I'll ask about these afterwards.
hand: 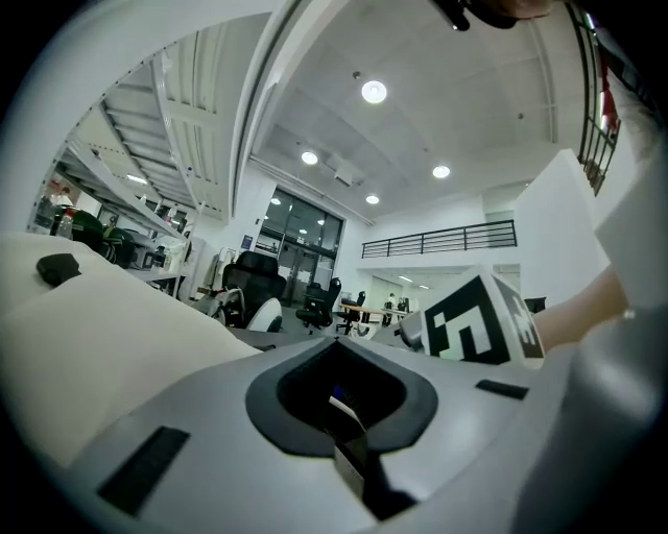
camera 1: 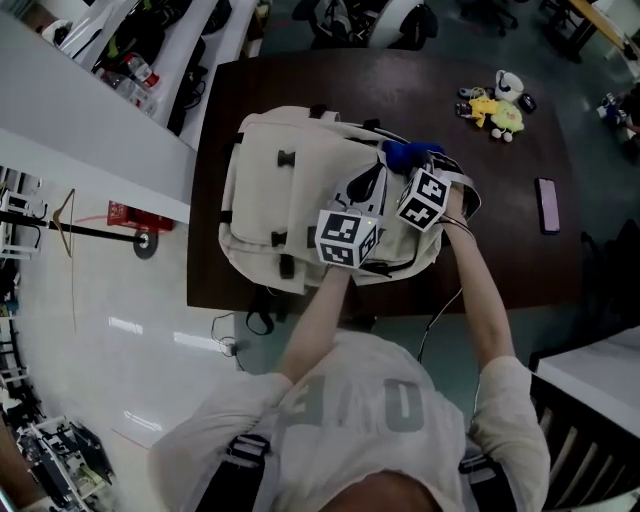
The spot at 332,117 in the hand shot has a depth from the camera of 3.77m.
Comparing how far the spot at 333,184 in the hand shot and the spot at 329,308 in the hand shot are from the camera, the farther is the spot at 333,184 in the hand shot.
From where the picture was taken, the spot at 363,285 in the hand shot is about 7.33m away.
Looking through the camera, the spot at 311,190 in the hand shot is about 6.01m away.
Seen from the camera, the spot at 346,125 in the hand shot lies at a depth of 3.97m.
